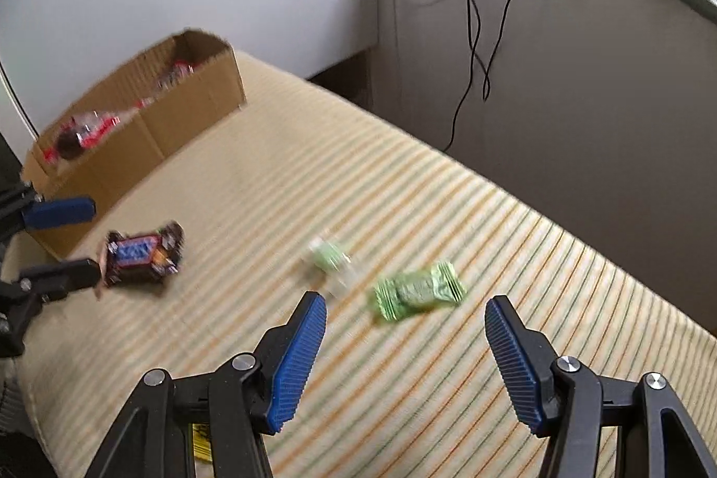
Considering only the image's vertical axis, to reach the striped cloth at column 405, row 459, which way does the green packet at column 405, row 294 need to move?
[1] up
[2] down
2

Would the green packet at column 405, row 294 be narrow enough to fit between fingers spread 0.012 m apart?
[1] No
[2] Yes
1

